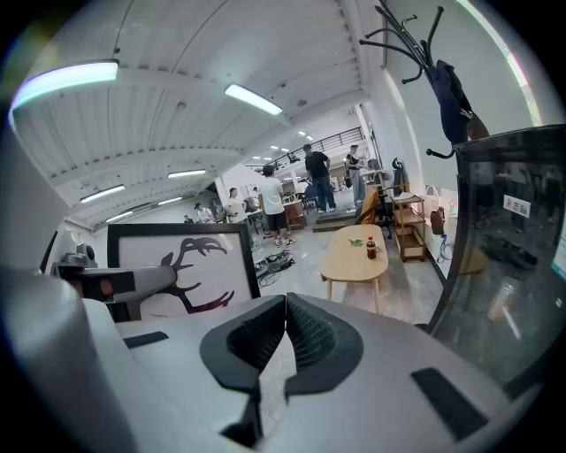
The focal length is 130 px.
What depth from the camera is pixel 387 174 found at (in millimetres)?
2746

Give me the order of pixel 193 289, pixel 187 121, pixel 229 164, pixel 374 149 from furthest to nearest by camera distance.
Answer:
1. pixel 374 149
2. pixel 229 164
3. pixel 187 121
4. pixel 193 289

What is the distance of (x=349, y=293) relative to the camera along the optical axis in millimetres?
1188

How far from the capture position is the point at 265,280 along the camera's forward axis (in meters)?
1.834

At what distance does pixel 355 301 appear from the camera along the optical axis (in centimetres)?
108.2

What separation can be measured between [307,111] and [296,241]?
315.7 centimetres

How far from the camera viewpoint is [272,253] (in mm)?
2669

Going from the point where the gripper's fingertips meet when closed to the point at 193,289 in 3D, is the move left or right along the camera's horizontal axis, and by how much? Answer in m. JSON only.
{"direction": "left", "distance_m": 0.119}

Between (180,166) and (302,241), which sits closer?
(302,241)

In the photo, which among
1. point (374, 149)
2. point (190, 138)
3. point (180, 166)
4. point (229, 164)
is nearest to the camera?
point (190, 138)

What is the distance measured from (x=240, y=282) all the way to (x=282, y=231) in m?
2.630

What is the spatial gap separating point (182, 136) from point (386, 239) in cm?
435.5

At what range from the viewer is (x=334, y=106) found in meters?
2.316

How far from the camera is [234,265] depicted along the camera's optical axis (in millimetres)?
199

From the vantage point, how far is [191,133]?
2.127m

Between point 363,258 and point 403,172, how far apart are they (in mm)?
1695

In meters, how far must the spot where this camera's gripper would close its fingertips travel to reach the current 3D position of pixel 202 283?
0.125

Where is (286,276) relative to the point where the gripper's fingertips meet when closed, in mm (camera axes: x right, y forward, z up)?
(6, 1678, -616)

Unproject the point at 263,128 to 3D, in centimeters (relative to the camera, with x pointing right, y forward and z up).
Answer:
(-61.9, 308.2, 266.6)

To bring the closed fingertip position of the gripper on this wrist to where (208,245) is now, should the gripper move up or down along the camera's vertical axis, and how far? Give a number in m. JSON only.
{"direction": "up", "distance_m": 0.028}

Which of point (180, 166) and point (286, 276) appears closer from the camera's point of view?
point (286, 276)

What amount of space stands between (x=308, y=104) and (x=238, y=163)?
2932 millimetres

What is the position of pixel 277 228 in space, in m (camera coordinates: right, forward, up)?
(-0.193, 2.874, -0.015)

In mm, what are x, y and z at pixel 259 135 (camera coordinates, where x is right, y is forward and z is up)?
(-776, 3415, 2693)

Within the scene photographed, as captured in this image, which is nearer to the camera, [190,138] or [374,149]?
[190,138]

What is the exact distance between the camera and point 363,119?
5454mm

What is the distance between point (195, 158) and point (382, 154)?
5326mm
